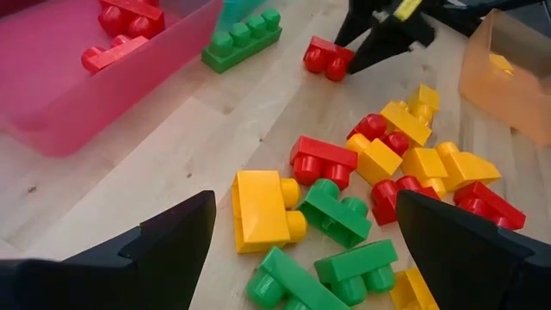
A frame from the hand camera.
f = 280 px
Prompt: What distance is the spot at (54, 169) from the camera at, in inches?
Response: 9.2 inches, roughly.

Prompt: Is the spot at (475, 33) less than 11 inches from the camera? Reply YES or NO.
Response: NO

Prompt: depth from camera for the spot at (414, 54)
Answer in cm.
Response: The depth is 50.3 centimeters.

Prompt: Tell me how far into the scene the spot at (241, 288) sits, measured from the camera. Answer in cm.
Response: Depth: 22.5 centimeters.

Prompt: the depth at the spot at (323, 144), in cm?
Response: The spot at (323, 144) sits about 28.6 centimeters away.

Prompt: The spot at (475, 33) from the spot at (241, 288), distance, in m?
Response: About 0.672 meters.

